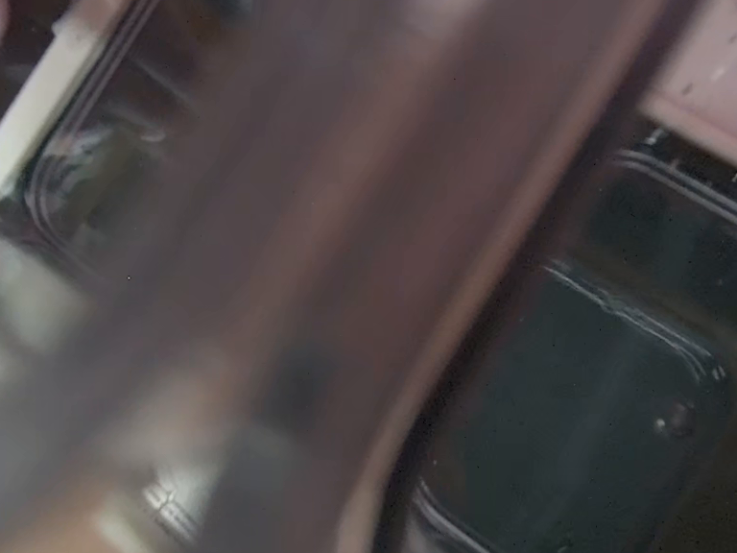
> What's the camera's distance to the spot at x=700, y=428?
approximately 11.8 cm
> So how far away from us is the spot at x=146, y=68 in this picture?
approximately 13.0 cm
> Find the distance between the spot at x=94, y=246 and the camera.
approximately 12.4 cm
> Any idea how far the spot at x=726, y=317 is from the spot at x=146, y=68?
approximately 11.8 cm
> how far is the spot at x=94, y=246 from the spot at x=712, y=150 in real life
approximately 11.7 cm
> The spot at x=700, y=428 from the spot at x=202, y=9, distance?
approximately 11.9 cm
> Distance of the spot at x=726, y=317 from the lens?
approximately 12.2 cm
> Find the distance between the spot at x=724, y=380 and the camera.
approximately 12.0 cm
